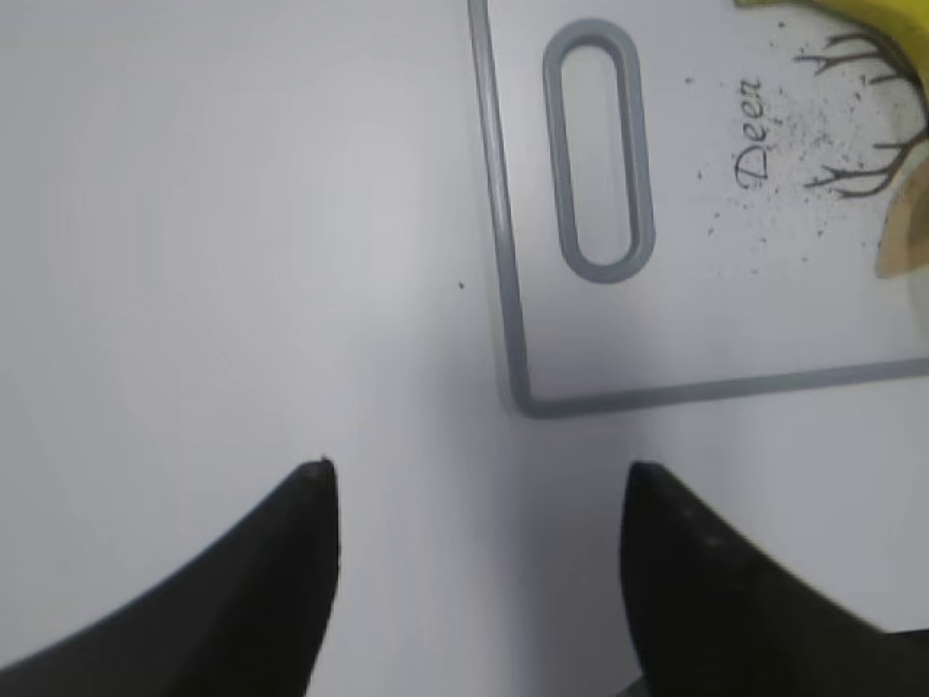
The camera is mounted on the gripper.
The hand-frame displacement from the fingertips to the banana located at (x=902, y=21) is six inches to the right, three inches up and eight inches forward.
